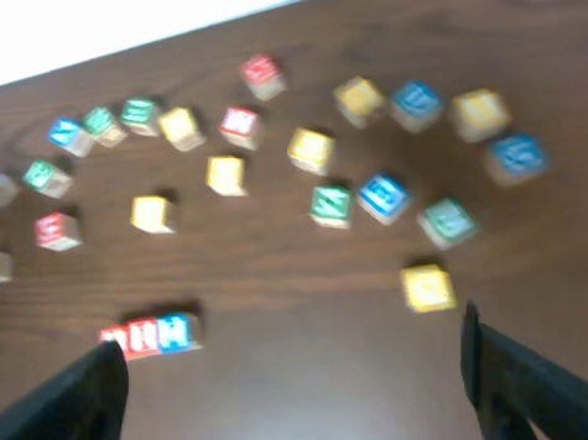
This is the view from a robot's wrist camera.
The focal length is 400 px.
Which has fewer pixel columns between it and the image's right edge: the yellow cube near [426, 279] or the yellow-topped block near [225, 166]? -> the yellow cube
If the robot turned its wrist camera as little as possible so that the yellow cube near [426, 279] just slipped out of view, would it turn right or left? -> left
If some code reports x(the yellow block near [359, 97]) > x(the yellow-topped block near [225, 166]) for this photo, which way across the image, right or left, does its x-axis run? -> right
